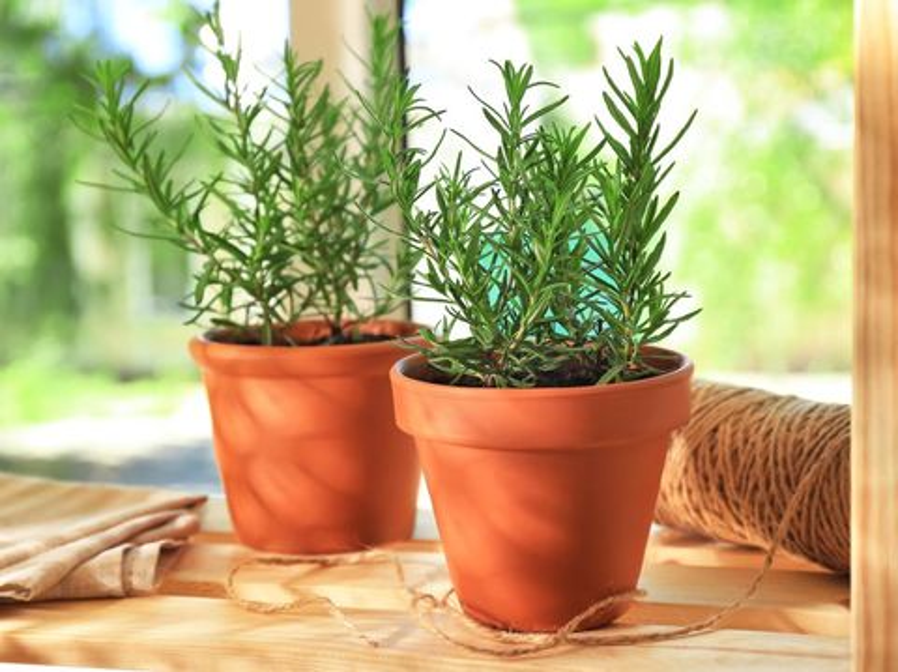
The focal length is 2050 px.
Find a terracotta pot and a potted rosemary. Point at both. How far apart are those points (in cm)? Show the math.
Terracotta pot: pixel (541, 487), depth ≈ 87.5 cm
Potted rosemary: pixel (543, 347), depth ≈ 89.1 cm
Difference across the image ≈ 6.0 cm
Depth difference = 89.1 - 87.5 = 1.6 cm
Total distance = √(difference across the image² + depth difference²) = √(6.0² + 1.6²) = 6.2 cm
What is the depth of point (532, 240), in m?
0.875
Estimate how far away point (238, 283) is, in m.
1.008
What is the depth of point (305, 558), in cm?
101.1
